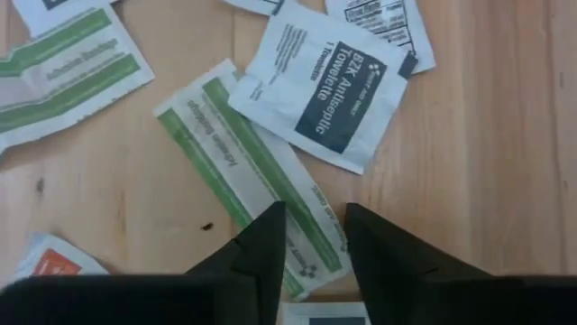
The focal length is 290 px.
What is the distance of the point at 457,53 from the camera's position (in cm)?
9.1

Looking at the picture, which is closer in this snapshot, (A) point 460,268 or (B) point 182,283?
(B) point 182,283

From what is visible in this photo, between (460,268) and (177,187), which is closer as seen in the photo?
(460,268)

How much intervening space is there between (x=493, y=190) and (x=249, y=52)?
86 millimetres

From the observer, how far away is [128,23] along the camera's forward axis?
9.3 cm

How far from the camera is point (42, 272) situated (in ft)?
0.31

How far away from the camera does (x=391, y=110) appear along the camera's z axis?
9.1cm

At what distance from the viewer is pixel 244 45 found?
3.65 inches

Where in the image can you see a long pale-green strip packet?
(248, 171)

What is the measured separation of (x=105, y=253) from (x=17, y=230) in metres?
0.03

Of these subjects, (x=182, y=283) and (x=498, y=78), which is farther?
(x=498, y=78)

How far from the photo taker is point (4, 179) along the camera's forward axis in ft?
0.31

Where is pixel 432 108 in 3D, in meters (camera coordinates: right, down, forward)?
(0.045, -0.017, 0.092)

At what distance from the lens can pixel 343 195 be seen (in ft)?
0.30

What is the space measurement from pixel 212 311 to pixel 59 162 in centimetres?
9.0

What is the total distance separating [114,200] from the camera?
0.310 ft

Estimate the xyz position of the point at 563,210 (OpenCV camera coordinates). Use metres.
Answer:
(0.083, 0.014, 0.088)
